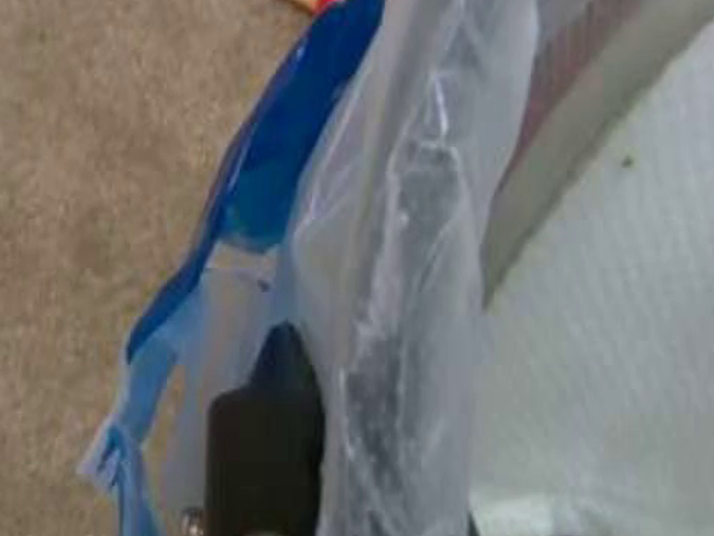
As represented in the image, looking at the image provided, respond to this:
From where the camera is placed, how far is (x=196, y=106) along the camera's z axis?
0.443 m

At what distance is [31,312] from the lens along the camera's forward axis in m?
0.369

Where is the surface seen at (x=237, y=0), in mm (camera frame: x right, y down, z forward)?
(-77, -126, 477)

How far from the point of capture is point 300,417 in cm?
12.2

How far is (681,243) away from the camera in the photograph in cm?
14.8

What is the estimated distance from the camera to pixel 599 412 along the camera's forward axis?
0.515 feet

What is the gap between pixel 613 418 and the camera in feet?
0.517

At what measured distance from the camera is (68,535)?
34.0 centimetres

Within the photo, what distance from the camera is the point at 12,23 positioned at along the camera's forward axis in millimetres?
420

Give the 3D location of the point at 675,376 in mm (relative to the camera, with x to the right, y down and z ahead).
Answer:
(62, 17, 157)

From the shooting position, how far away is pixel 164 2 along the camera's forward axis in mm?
459

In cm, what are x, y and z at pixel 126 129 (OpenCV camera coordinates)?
(-13.4, -6.1, 42.3)
